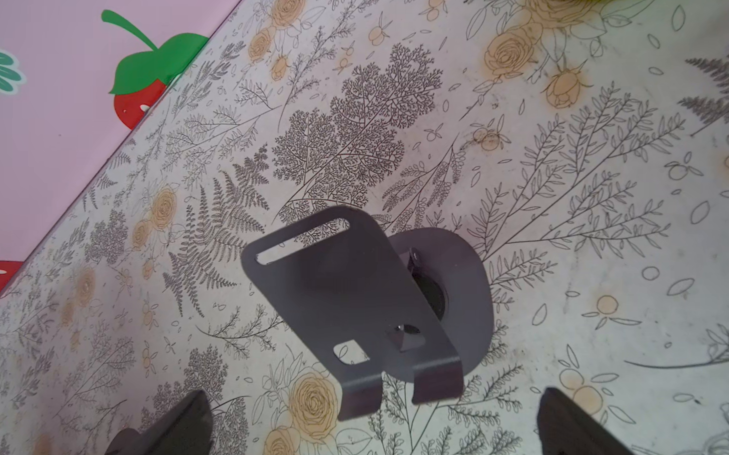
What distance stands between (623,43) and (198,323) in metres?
0.344

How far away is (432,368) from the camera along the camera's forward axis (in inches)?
5.47

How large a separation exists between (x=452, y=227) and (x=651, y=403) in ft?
0.377

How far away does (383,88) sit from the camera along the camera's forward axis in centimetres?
23.5

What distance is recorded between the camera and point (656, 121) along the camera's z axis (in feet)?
0.512

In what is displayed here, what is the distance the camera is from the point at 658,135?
0.155 metres

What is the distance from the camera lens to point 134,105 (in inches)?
16.11

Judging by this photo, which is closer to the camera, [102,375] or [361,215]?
[361,215]

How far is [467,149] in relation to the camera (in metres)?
0.200

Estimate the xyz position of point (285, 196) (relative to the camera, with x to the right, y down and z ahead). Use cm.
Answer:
(-6.1, -2.3, 26.6)

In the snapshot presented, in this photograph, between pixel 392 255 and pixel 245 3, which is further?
pixel 245 3

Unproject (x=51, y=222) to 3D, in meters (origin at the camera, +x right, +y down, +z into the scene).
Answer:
(-0.441, -0.007, 0.490)

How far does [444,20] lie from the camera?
0.220 meters

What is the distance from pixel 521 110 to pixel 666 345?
0.416 feet

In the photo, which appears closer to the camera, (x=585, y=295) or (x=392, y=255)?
(x=392, y=255)

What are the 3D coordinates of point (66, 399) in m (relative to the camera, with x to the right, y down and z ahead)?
(-0.316, 0.171, 0.374)

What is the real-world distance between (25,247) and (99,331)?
27.0 cm

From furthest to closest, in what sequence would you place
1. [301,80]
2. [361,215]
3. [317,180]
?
[301,80] > [317,180] > [361,215]

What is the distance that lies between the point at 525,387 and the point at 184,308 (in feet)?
0.900

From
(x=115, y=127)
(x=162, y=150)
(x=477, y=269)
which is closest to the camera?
(x=477, y=269)

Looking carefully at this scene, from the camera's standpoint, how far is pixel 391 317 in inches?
5.17

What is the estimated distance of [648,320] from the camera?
14.8cm

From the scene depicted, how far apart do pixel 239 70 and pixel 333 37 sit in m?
0.106
